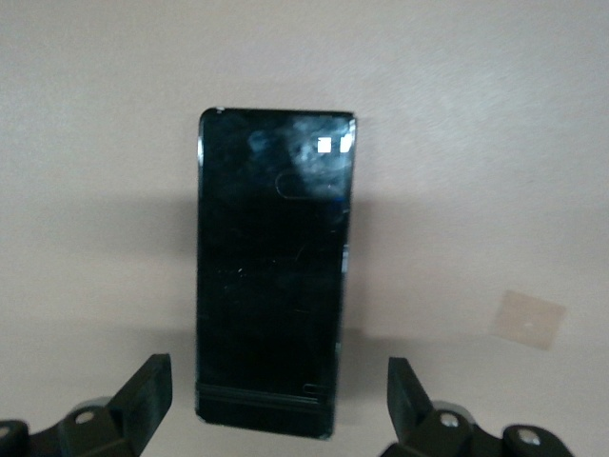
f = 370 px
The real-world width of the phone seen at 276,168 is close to 6.3 centimeters.
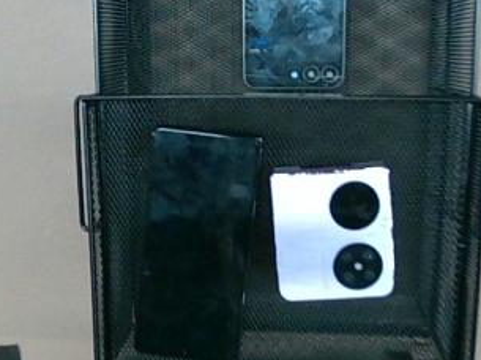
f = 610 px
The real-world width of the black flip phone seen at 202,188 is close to 6.9 centimeters.
